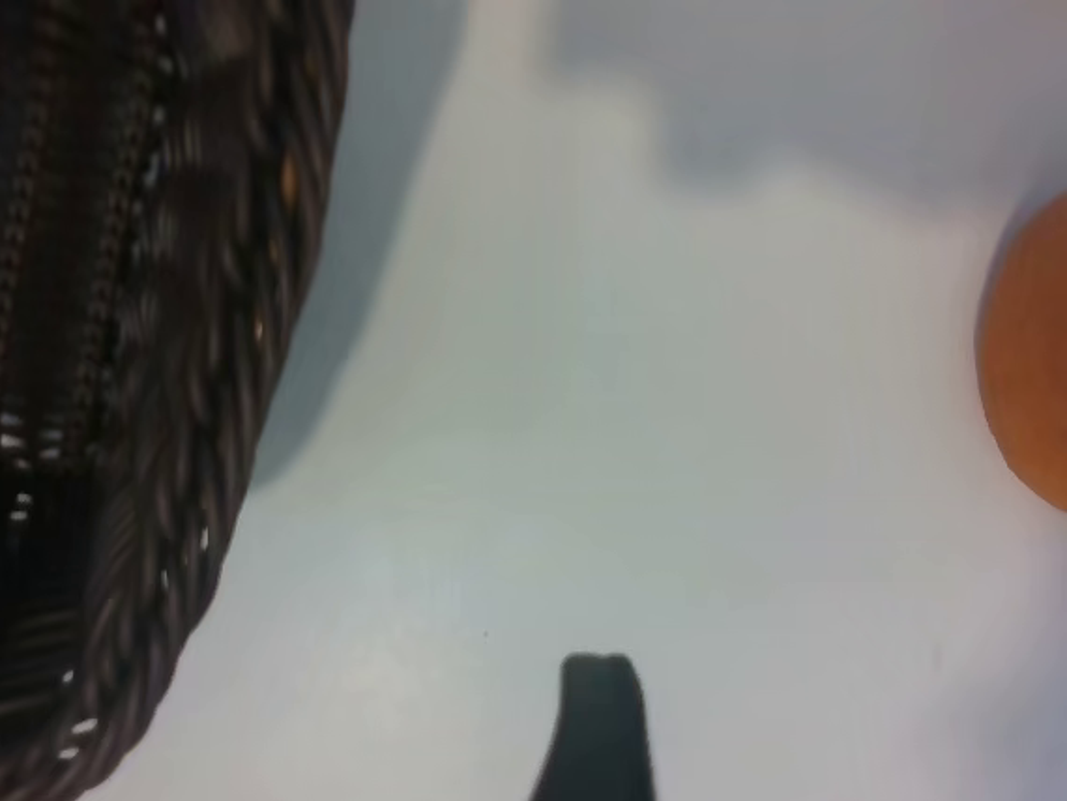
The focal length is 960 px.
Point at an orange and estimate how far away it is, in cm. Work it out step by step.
Location: (1034, 373)
Endpoints: (1021, 204), (1021, 480)
Apparent size = 480 - 204 = 276 px
Physical size ≈ 6.3 cm
Depth = focal length × physical size / apparent size = 960 × 6.3 / 276 = 21.9 cm
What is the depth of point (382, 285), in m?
0.23
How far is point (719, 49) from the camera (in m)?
0.22
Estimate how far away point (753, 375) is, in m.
0.23
